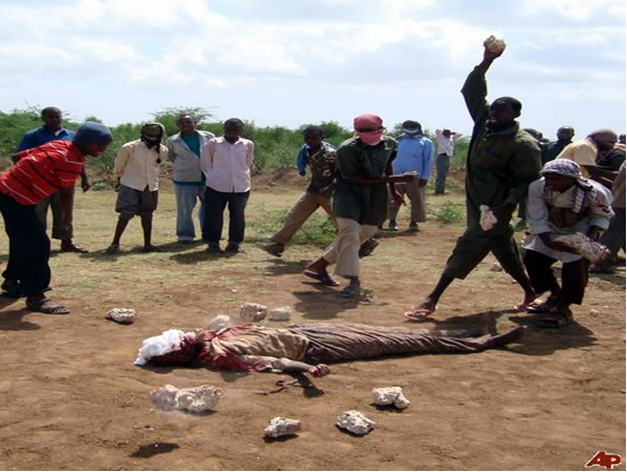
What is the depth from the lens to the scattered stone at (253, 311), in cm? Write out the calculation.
Edges: (238, 313), (268, 313)
Real size parallel to the image plane: about 23.1 cm
Size in pixels = 268 - 238 = 30 px
Focal length: about 850 px
Depth = focal length * real size / size in pixels = 850 * 23.1 / 30 = 654.5 cm
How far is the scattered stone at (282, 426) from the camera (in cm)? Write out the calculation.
Edges: (264, 428), (301, 428)
Real size parallel to the image plane: about 18.5 cm
Size in pixels = 301 - 264 = 37 px
Depth = focal length * real size / size in pixels = 850 * 18.5 / 37 = 425.0 cm
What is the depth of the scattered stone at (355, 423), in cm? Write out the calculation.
Edges: (339, 415), (371, 431)
Real size parallel to the image plane: about 18.4 cm
Size in pixels = sqrt((371 - 339)^2 + (431 - 415)^2) = 36 px
Depth = focal length * real size / size in pixels = 850 * 18.4 / 36 = 434.4 cm
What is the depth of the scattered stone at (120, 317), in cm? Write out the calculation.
Edges: (105, 314), (135, 317)
Real size parallel to the image plane: about 23.7 cm
Size in pixels = sqrt((135 - 105)^2 + (317 - 314)^2) = 30 px
Depth = focal length * real size / size in pixels = 850 * 23.7 / 30 = 671.5 cm
